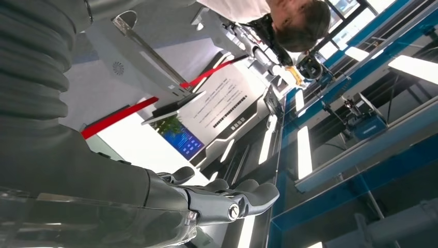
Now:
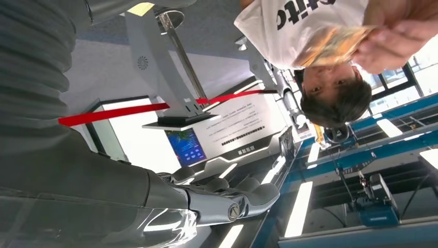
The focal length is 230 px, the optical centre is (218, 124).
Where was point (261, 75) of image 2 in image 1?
[226, 46]
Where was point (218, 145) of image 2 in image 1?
[211, 129]
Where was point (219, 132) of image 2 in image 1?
[207, 116]
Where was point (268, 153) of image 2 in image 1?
[259, 118]
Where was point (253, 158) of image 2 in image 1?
[248, 128]
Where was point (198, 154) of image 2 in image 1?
[195, 144]
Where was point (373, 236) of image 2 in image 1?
[370, 147]
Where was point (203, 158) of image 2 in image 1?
[201, 146]
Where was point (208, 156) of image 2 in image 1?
[205, 143]
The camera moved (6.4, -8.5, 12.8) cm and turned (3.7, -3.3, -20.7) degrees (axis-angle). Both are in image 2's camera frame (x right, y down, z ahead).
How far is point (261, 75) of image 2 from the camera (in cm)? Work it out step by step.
In image 1: (226, 46)
Lens distortion: small
Corrected for the turn = (226, 46) rotated by (-3.7, 3.3, 20.7) degrees = (263, 72)
Parallax in y = 72 - 75 = -3 px, too small to triangulate
Estimated depth ~ 359.1 cm
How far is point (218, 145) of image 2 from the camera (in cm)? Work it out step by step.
In image 1: (211, 129)
Lens distortion: small
Corrected for the turn = (211, 129) rotated by (-3.7, 3.3, 20.7) degrees = (220, 143)
Parallax in x = 220 - 218 = 2 px, too small to triangulate
Estimated depth ~ 881.2 cm
